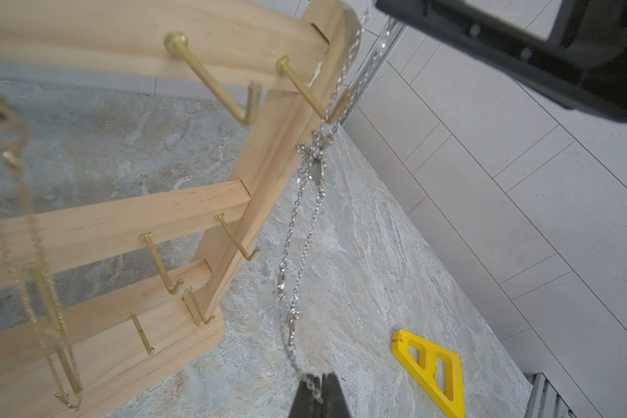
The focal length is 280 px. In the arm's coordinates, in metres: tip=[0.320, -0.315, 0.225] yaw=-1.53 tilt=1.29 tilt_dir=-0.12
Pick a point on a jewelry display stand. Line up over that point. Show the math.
Jewelry display stand: pixel (275, 142)
Going straight down, the gripper lands: below the picture
Gap right in the picture: about -0.034 m
Gap up in the picture: about 0.101 m
Picture right, in the arm's axes = (cos(yaw), sin(yaw)) = (cos(-1.53), sin(-1.53)) = (0.041, -0.999)
Picture up, in the arm's axes = (-sin(yaw), cos(yaw)) = (0.999, 0.041)
Move = gap right * picture right + gap up * picture up = -0.034 * (0.041, -0.999) + 0.101 * (0.999, 0.041) = (0.100, 0.038) m
Target = tip + move = (0.320, -0.315) + (0.100, 0.038) = (0.420, -0.277) m
Length of the move = sqrt(0.100^2 + 0.038^2) = 0.107 m
Lined up already (within 0.02 m)? 0.107 >= 0.02, so no
